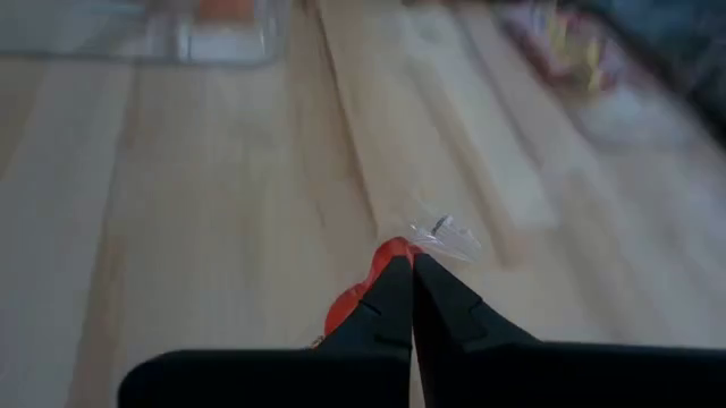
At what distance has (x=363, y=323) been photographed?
0.215ft

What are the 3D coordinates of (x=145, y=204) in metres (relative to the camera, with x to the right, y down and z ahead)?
(-0.113, -0.001, 0.188)

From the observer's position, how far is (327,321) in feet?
0.573

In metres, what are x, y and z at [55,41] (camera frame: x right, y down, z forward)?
(-0.202, -0.107, 0.237)

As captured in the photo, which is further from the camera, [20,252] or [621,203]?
[621,203]

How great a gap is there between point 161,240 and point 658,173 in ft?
1.230

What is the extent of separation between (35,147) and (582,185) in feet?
1.143

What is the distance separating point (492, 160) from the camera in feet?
0.886

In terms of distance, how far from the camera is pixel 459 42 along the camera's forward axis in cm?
36.0

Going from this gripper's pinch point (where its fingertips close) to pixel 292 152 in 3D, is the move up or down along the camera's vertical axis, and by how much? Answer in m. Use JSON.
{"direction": "up", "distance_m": 0.052}

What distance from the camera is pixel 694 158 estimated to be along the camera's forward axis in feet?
1.112

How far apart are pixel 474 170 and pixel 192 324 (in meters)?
0.197

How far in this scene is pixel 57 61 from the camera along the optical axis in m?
0.229

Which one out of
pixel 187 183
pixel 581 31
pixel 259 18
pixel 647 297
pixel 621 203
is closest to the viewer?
pixel 187 183

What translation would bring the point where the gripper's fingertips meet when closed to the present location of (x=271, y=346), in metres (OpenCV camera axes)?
(-0.053, 0.044, 0.054)

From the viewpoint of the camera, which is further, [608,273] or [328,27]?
[328,27]

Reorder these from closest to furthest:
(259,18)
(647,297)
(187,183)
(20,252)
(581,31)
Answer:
1. (20,252)
2. (187,183)
3. (647,297)
4. (259,18)
5. (581,31)

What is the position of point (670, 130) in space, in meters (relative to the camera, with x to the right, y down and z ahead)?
(0.298, -0.073, 0.357)

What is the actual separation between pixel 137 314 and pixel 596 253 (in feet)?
0.866

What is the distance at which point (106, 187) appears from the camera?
0.188 meters

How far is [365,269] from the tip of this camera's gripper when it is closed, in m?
0.088

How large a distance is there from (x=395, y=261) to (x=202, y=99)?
199 millimetres

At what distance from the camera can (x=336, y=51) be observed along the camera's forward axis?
303 mm

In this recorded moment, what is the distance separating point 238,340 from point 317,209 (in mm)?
80

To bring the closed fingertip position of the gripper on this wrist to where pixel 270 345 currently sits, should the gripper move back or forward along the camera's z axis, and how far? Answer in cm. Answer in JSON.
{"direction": "forward", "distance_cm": 5.4}

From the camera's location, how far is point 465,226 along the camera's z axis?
0.228m

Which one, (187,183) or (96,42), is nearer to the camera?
(187,183)
